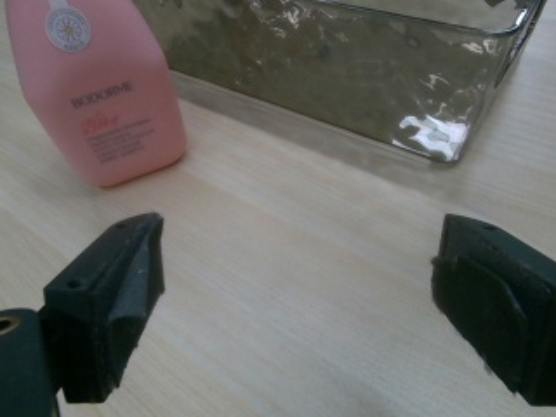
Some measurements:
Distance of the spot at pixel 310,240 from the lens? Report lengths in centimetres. About 19.1 centimetres.
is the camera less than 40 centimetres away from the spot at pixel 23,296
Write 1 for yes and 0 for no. 1
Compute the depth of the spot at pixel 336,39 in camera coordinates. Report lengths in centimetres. About 19.5 centimetres.
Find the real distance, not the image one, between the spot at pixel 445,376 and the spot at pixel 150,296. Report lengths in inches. About 4.7 inches.
